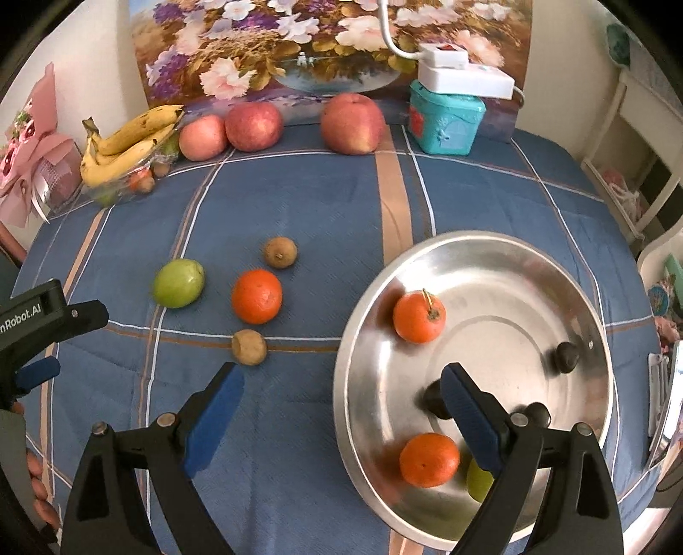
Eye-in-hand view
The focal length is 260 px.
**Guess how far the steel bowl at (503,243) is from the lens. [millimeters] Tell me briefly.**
The estimated depth of the steel bowl at (503,243) from the camera is 175 millimeters.

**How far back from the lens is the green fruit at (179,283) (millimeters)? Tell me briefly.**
The green fruit at (179,283) has a depth from the camera of 172 millimeters.

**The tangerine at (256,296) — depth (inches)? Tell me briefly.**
The tangerine at (256,296) appears at a camera distance of 6.4 inches.

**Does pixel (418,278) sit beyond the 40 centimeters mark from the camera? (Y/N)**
N

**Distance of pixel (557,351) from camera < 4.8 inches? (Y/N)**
N

